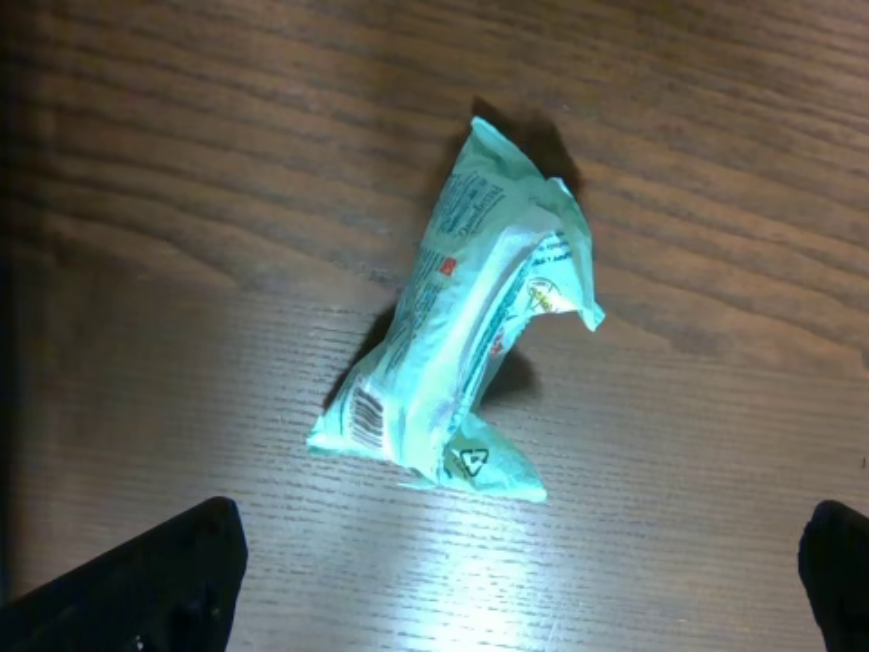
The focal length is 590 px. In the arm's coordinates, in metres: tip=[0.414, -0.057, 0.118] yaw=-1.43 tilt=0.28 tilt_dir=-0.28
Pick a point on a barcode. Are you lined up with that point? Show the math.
Barcode: at (366, 433)
Going straight down, the gripper lands at: (484, 387)
Offset right in the picture: about -0.037 m
Offset up in the picture: about -0.019 m
Picture right, in the arm's axes = (cos(yaw), sin(yaw)) = (cos(-1.43), sin(-1.43)) = (0.140, -0.990)
Picture up, in the arm's axes = (-sin(yaw), cos(yaw)) = (0.990, 0.140)
Move = offset right * picture right + offset up * picture up = -0.037 * (0.140, -0.990) + (-0.019) * (0.990, 0.140) = (-0.024, 0.034) m
Target = tip + move = (0.414, -0.057) + (-0.024, 0.034) = (0.390, -0.023) m
Distance to move = sqrt((-0.024)^2 + 0.034^2) = 0.042 m
Lined up (within 0.02 m)? 0.042 >= 0.02, so no
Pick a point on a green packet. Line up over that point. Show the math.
Green packet: at (504, 272)
Going straight down, the gripper lands at: (484, 387)
Offset right in the picture: about 0.006 m
Offset up in the picture: about 0.034 m
Picture right, in the arm's axes = (cos(yaw), sin(yaw)) = (cos(-1.43), sin(-1.43)) = (0.140, -0.990)
Picture up, in the arm's axes = (-sin(yaw), cos(yaw)) = (0.990, 0.140)
Move = offset right * picture right + offset up * picture up = 0.006 * (0.140, -0.990) + 0.034 * (0.990, 0.140) = (0.035, -0.001) m
Target = tip + move = (0.414, -0.057) + (0.035, -0.001) = (0.449, -0.058) m
Distance to move = sqrt(0.035^2 + (-0.001)^2) = 0.035 m
Lined up before moving (within 0.02 m)? 0.035 >= 0.02, so no
